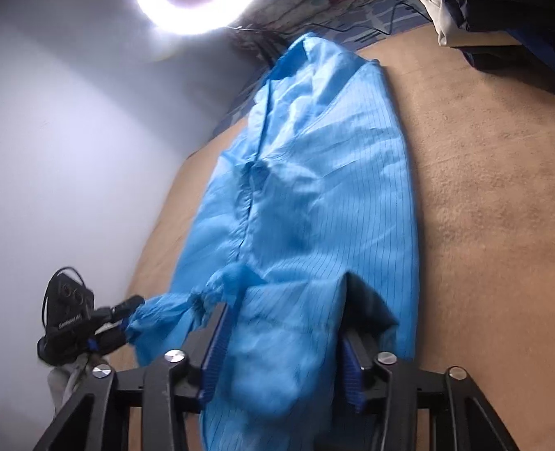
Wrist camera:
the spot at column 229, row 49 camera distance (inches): 33
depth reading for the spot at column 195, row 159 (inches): 25
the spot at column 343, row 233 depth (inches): 7
